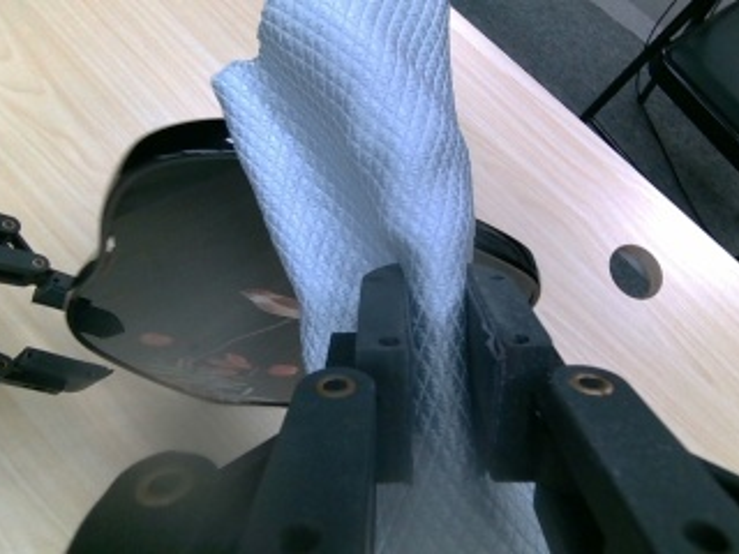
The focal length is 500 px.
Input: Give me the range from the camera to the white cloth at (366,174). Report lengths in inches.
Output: 3.8 inches
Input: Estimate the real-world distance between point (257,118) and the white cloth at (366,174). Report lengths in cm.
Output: 3.1 centimetres
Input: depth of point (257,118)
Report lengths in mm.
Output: 110 millimetres
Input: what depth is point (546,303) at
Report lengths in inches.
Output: 15.8 inches
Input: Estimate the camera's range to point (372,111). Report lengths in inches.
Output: 3.7 inches
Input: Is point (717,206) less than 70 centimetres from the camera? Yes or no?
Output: No
